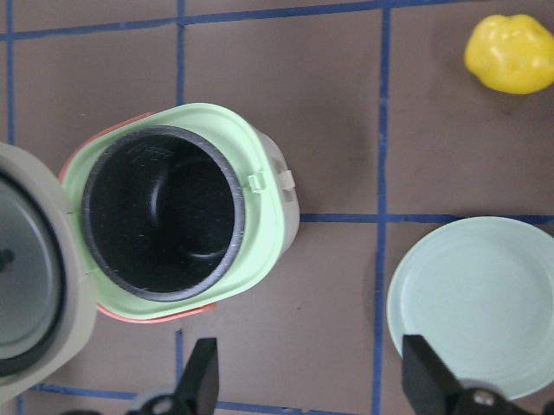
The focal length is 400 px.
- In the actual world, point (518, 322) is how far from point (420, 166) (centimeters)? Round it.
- 20 cm
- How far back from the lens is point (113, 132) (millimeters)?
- 338 mm
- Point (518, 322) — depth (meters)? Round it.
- 0.44 m
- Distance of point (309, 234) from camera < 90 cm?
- yes
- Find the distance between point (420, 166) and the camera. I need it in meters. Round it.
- 0.45 m
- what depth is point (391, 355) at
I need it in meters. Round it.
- 0.47 m
